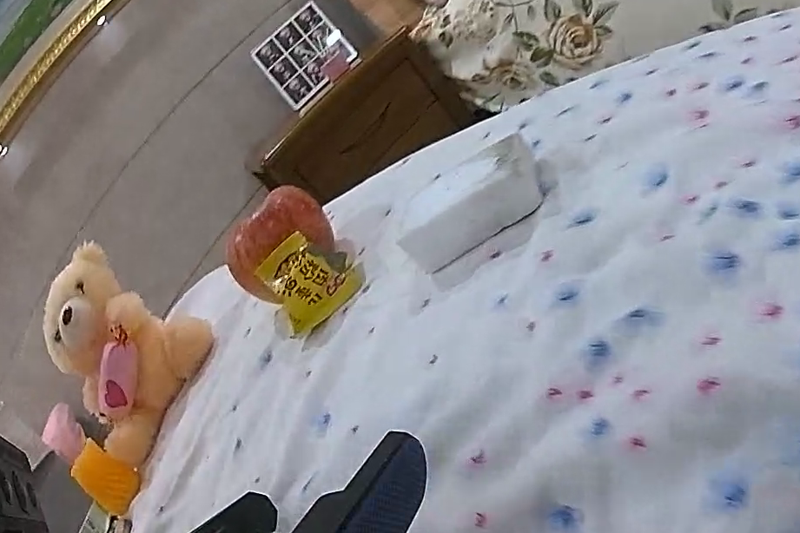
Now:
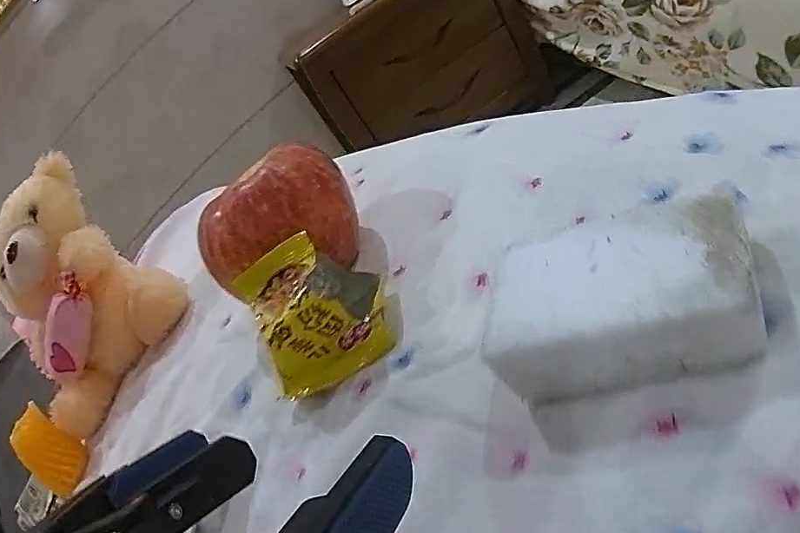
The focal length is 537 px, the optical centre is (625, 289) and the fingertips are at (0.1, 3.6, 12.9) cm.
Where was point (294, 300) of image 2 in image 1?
[296, 264]
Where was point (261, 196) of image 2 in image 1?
[268, 216]
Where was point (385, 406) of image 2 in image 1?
[365, 335]
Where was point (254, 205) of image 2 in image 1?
[265, 222]
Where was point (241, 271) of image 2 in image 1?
[259, 264]
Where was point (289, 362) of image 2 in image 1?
[297, 307]
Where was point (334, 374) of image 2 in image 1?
[326, 310]
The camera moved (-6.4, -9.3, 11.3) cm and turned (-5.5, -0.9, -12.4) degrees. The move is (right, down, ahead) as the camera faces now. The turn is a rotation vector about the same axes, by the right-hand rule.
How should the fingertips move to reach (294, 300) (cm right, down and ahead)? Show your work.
Same point in image 1: (296, 264)
Lens distortion: too large to triangulate
Depth ≈ 18.4 cm
Right of the camera ≈ -13.2 cm
Down from the camera ≈ 0.5 cm
Offset = (right, down, depth) − fingertips = (-13.2, 0.5, 18.4) − (0.1, 3.6, 12.9) = (-13.3, -3.1, 5.5) cm
Would closing now pinch that exact spot? no
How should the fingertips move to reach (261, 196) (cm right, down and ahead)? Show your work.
Same point in image 1: (268, 216)
Lens distortion: too large to triangulate
Depth ≈ 20.1 cm
Right of the camera ≈ -16.6 cm
Down from the camera ≈ -4.2 cm
Offset = (right, down, depth) − fingertips = (-16.6, -4.2, 20.1) − (0.1, 3.6, 12.9) = (-16.7, -7.8, 7.2) cm
Would closing now pinch that exact spot? no
